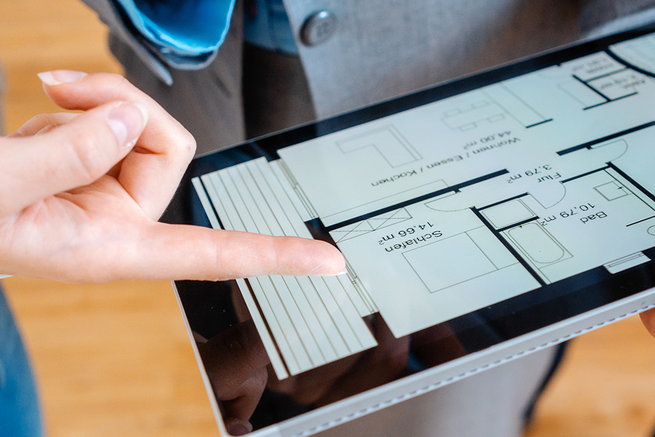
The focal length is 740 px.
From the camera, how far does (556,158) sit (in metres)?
0.46

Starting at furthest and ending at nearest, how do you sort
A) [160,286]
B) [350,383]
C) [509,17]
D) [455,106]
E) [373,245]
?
[160,286]
[509,17]
[455,106]
[373,245]
[350,383]

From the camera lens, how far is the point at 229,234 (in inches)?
14.3

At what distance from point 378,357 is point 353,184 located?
0.45 ft

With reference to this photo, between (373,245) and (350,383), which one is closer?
(350,383)

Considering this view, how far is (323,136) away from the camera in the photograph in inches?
19.6

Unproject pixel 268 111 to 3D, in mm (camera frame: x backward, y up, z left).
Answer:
(-678, 95, 51)

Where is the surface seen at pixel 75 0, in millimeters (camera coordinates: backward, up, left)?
(-2398, 654, 754)

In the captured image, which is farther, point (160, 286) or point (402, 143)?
point (160, 286)

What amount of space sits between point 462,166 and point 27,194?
25 cm

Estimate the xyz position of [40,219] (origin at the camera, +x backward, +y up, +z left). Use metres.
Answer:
(-0.34, 0.00, 0.13)

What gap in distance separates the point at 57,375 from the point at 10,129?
0.79 meters

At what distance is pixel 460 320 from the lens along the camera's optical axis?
1.21 feet

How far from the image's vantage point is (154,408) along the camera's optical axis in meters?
1.36

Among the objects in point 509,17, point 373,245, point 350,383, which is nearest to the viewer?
point 350,383

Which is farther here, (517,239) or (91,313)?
(91,313)

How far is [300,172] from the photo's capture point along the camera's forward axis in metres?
0.48

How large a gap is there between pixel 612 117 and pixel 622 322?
3.55 ft

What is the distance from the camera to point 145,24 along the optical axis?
0.55 m

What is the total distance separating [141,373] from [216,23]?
3.27 ft

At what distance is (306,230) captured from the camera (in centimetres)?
44

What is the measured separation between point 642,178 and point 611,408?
0.96m

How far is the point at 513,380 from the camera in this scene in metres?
0.72
